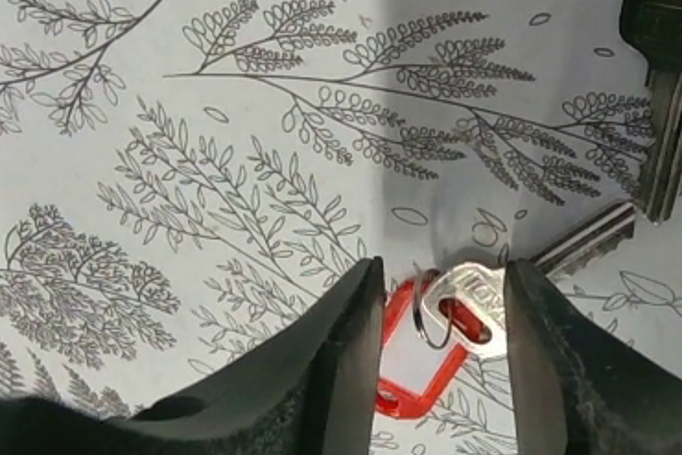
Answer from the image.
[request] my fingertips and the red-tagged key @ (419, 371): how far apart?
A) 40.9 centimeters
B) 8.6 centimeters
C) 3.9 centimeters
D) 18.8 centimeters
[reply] C)
